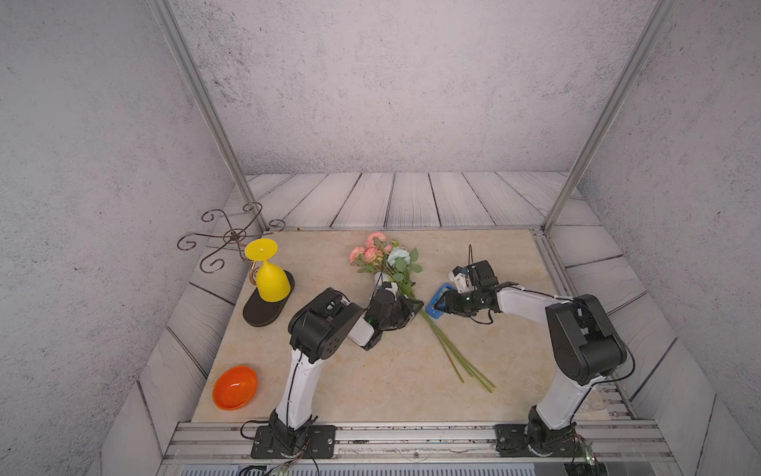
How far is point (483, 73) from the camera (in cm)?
83.7
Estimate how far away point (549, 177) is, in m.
1.096
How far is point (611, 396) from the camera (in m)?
0.837
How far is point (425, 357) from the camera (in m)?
0.891
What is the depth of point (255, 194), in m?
1.143
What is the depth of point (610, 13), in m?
0.738
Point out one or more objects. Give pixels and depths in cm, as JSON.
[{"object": "orange plastic bowl", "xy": [236, 387], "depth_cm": 81.5}, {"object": "black oval tray", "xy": [250, 304], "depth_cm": 99.2}, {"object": "curly metal wire stand", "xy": [237, 236], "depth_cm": 78.3}, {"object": "yellow plastic goblet", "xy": [273, 285], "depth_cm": 78.1}, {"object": "aluminium rail front frame", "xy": [361, 449], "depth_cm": 73.8}]
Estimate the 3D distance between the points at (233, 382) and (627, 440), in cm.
103.5
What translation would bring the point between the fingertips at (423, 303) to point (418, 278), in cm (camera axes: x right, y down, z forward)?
-0.8, -7.2, 9.1
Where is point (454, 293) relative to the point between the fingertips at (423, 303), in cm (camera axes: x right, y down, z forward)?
7.8, -4.7, -10.8
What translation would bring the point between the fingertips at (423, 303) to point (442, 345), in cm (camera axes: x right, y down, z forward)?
5.0, 11.4, -7.7
